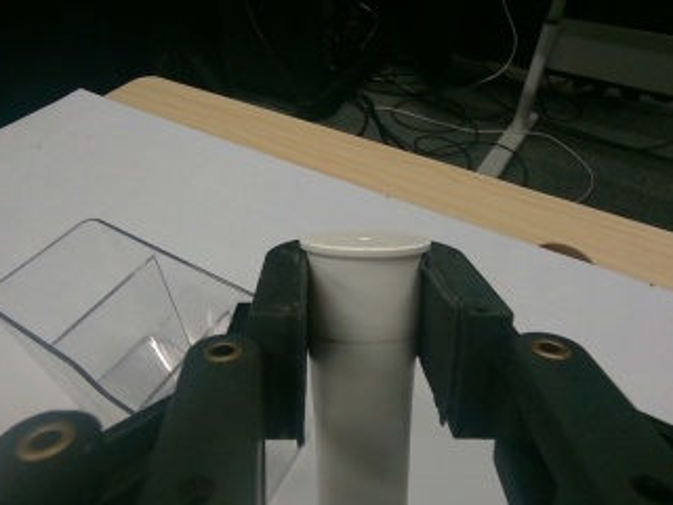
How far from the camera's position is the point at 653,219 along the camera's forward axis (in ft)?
4.209

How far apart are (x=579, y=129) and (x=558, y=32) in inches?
15.28

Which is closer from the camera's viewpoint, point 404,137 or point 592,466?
point 592,466

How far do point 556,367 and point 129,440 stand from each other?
62 millimetres

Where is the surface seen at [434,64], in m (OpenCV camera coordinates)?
(0.329, -0.637, 1.552)

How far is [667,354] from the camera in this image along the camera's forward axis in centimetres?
28.4

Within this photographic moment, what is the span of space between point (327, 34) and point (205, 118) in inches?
43.94

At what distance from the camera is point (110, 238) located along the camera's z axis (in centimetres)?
21.5

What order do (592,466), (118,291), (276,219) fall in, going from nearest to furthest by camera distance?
(592,466) → (118,291) → (276,219)

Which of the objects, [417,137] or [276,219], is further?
[417,137]

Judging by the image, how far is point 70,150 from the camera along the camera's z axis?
1.433ft

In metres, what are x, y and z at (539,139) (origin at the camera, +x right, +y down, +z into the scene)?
(0.678, -0.377, 1.548)

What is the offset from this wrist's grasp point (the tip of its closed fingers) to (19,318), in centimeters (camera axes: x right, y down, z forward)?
(-14.3, 2.2, 8.0)

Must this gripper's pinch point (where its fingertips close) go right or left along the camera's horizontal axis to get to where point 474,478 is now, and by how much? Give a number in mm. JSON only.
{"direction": "right", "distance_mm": 65}

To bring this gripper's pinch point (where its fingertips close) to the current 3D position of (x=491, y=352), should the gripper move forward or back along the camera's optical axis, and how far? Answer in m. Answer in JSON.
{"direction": "back", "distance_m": 0.037}

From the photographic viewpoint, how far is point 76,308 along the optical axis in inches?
8.38

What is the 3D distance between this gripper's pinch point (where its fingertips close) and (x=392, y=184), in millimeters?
329

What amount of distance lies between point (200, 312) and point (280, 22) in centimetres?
131.2

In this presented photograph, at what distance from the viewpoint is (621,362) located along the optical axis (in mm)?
279

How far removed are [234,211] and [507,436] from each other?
32.9cm

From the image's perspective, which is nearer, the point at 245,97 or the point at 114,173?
the point at 114,173

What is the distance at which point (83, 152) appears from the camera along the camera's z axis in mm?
435

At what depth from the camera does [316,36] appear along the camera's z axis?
1.356 m

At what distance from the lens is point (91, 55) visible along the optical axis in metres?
1.101

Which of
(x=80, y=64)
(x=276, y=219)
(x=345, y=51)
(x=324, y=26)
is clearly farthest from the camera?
(x=345, y=51)

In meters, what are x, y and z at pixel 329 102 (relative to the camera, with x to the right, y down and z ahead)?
(-0.027, -0.531, 1.612)

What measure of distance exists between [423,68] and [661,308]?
1.504 metres
